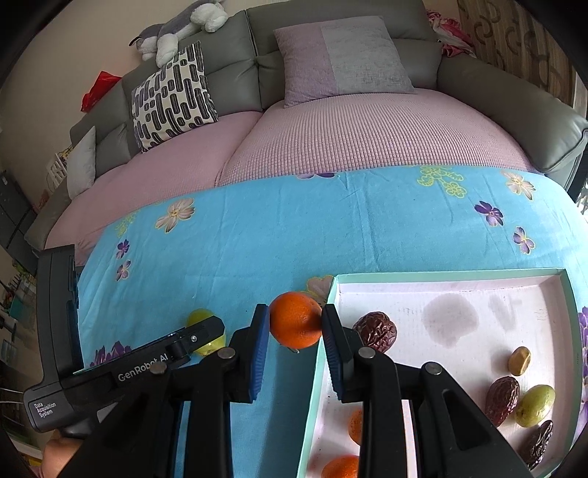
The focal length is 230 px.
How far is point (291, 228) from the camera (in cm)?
28.0
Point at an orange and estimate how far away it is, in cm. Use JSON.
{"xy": [294, 316], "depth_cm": 12.6}
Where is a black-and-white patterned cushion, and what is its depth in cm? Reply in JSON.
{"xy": [172, 102], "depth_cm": 61.2}
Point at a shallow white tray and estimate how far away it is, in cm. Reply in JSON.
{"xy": [466, 322], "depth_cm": 15.6}
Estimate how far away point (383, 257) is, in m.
0.23
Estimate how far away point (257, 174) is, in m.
0.42
